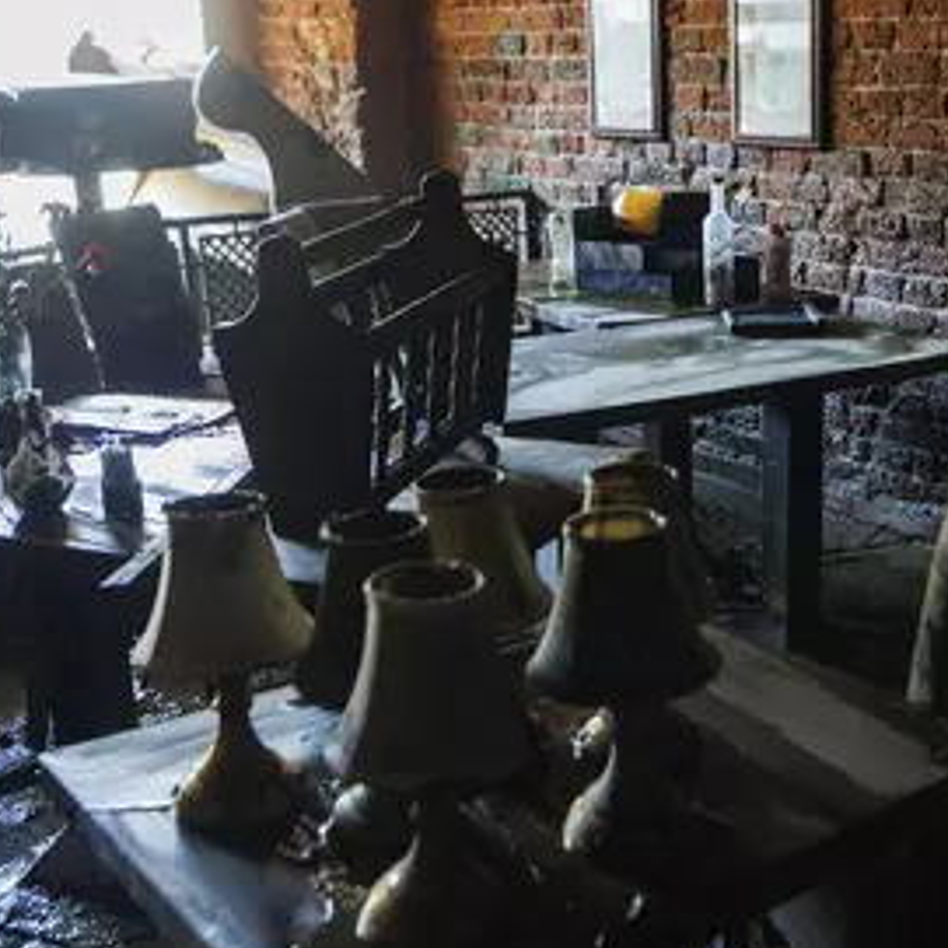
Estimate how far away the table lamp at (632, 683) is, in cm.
124.2
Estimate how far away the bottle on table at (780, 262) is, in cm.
370.9
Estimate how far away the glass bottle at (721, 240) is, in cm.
373.0
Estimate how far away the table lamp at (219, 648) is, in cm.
135.5
